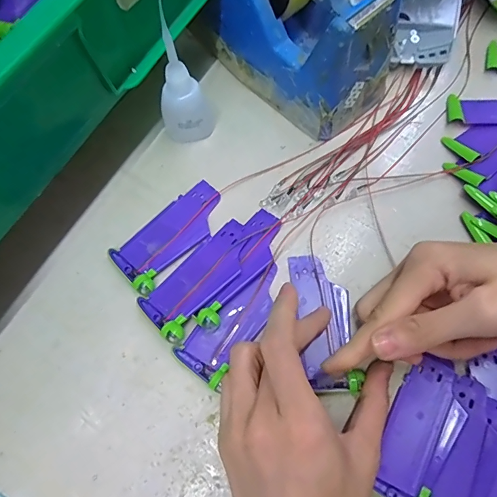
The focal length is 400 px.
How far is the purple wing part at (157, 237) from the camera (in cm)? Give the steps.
Opposite edges: (120, 270), (220, 194)
Physical span ~ 8.9 cm
Apparent span = sqrt((220 - 120)**2 + (270 - 194)**2) = 126 px
Distance from the camera = focal length * physical span / apparent span = 400 * 8.9 / 126 = 28.3 cm
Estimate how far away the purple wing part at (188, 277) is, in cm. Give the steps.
Opposite edges: (143, 312), (243, 226)
Physical span ~ 8.8 cm
Apparent span = sqrt((243 - 143)**2 + (312 - 226)**2) = 132 px
Distance from the camera = focal length * physical span / apparent span = 400 * 8.8 / 132 = 26.7 cm
